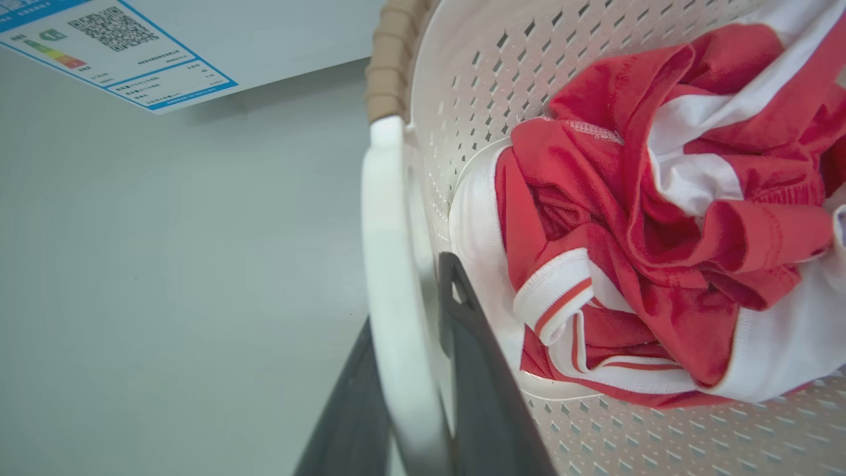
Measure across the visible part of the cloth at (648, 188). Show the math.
Physical size ≈ 16.8 cm
Opposite edges: (648, 51), (648, 404)
Size in the image = 404 - 51 = 353 px
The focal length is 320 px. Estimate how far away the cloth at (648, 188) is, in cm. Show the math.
Distance from the camera = focal length × physical size / size in the image = 320 × 16.8 / 353 = 15.2 cm
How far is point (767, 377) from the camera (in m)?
0.13
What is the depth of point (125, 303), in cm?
23.2
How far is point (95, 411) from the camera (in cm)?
23.0
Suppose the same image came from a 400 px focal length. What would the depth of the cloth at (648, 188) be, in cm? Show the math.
Distance from the camera = focal length × physical size / size in the image = 400 × 16.8 / 353 = 19.0 cm
